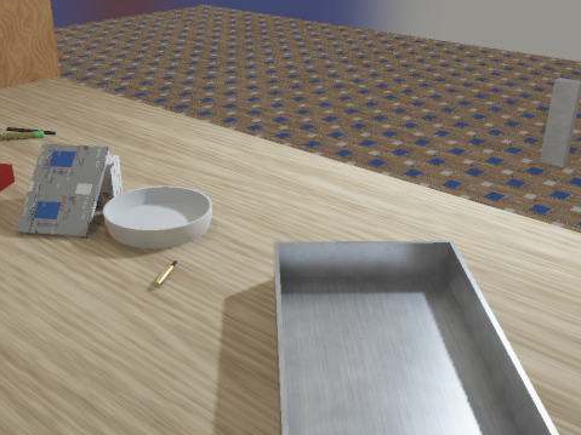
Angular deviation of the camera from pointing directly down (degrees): 65
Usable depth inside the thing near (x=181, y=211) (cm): 1.9
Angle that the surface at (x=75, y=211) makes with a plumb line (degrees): 55
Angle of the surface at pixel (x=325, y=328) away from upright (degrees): 90
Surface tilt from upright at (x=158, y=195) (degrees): 9
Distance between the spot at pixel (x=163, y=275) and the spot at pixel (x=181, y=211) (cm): 15.5
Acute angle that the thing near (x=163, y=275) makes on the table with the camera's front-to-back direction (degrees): 13
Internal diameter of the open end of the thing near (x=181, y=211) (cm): 11.4
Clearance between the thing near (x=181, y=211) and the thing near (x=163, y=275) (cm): 3.7
